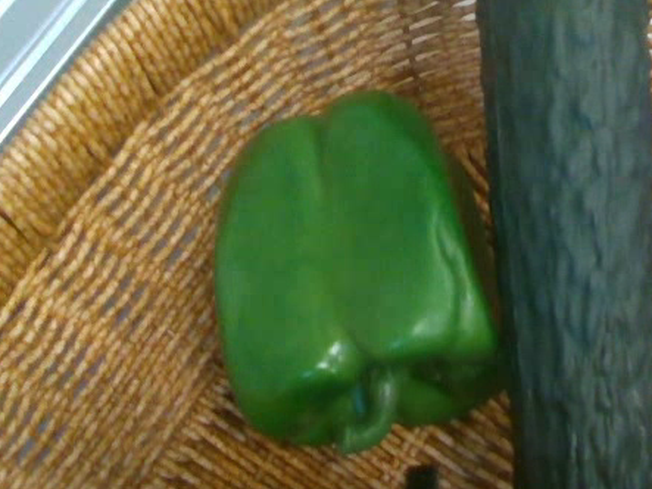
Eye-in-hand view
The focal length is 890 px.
1. How about the green bell pepper, does it exceed 10cm across?
No
2. What's the length of the vector from the green bell pepper @ (355,267) to the wicker basket @ (111,373), in cm?
The real-world distance between the green bell pepper and the wicker basket is approximately 8.9cm.
3. hey which is further back, the wicker basket or the long dark green cucumber
Of the wicker basket and the long dark green cucumber, the one sitting further away is the wicker basket.
